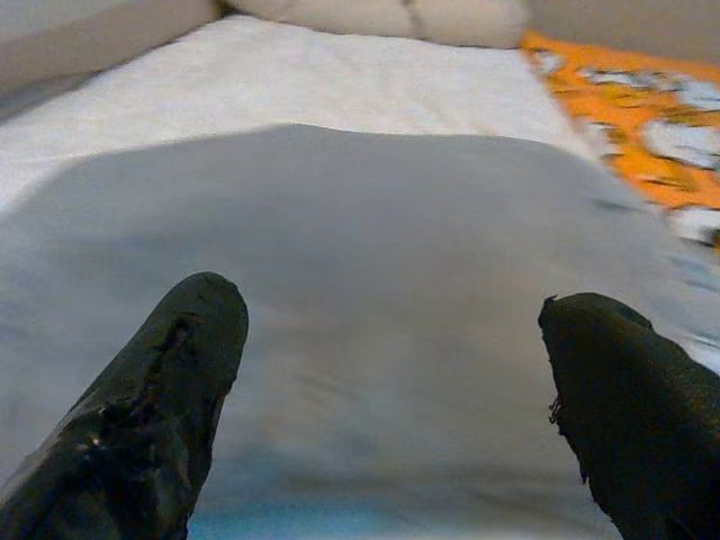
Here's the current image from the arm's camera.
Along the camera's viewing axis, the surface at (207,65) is 0.755 m out.
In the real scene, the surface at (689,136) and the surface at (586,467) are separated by 0.812 m, point to point.
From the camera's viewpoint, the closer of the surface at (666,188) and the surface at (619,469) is the surface at (619,469).
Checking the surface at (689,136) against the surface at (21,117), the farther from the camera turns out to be the surface at (689,136).
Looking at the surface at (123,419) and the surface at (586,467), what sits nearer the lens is the surface at (123,419).
